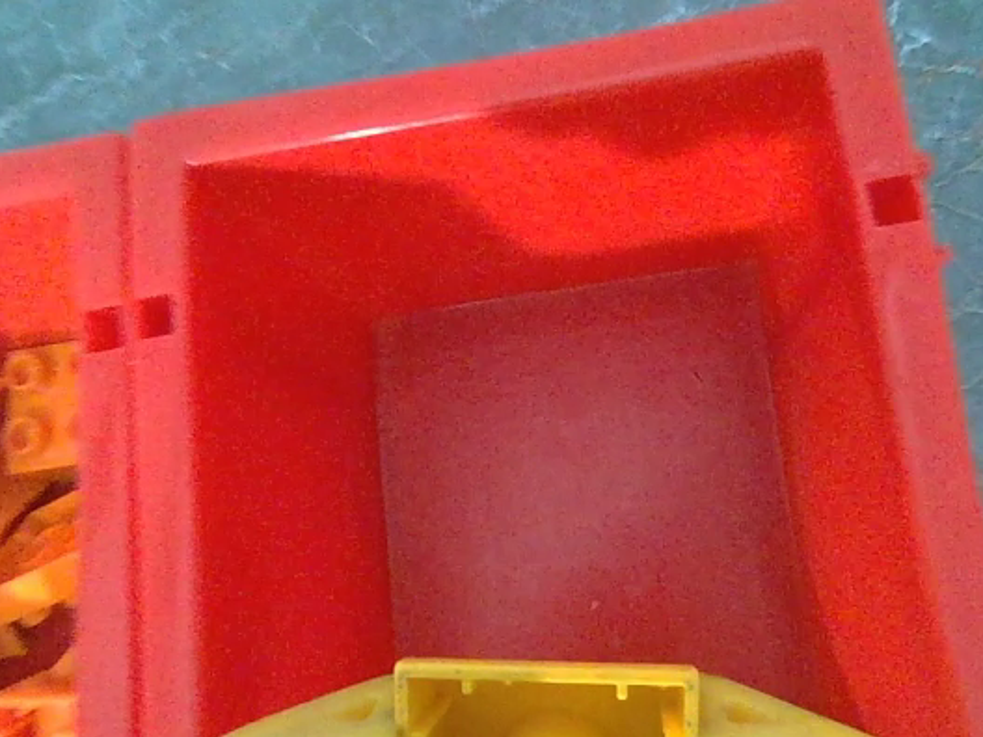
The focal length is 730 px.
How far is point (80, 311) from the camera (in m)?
0.11
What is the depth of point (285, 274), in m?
0.14
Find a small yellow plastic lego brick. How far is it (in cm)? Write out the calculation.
Location: (40, 376)
Opposite edges: (40, 347), (40, 469)
Size in the image = 469 - 347 = 122 px
True size ≈ 3.0 cm
Depth = focal length × true size / size in the image = 730 × 3.0 / 122 = 18.0 cm
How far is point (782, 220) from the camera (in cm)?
14.6
